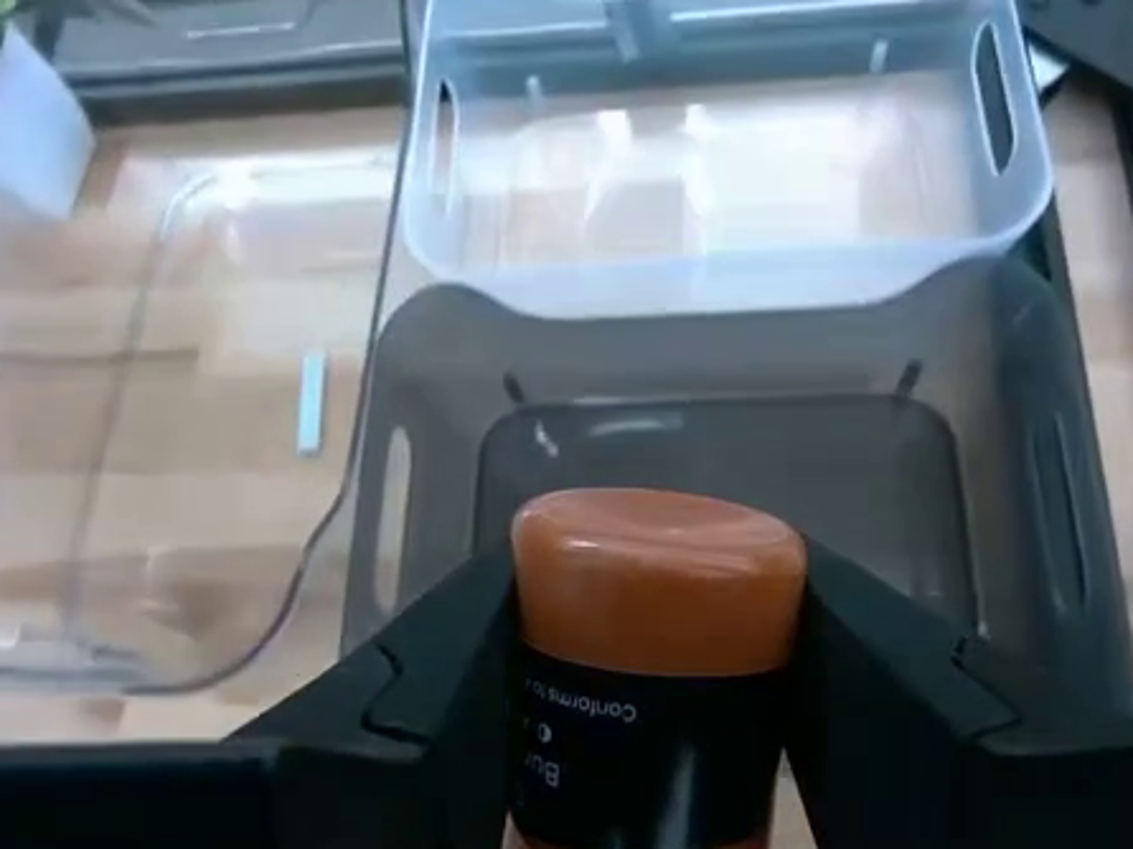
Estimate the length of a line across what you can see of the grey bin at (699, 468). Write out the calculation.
Real size ≈ 21.0 cm
Opposite edges: (365, 425), (1101, 487)
Apparent size = √((1101 - 365)² + (487 - 425)²) = 739 px
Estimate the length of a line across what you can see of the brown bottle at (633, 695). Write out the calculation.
Real size ≈ 2.8 cm
Opposite edges: (521, 692), (782, 701)
Apparent size = √((782 - 521)² + (701 - 692)²) = 261 px
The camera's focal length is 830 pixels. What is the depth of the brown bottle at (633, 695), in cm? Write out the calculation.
Depth = focal length · real size / apparent size = 830 · 2.8 / 261 = 8.9 cm
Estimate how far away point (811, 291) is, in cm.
25.0
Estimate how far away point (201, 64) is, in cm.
39.9
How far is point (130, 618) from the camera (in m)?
0.33
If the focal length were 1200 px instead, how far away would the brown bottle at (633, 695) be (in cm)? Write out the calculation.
Depth = focal length · real size / apparent size = 1200 · 2.8 / 261 = 12.9 cm
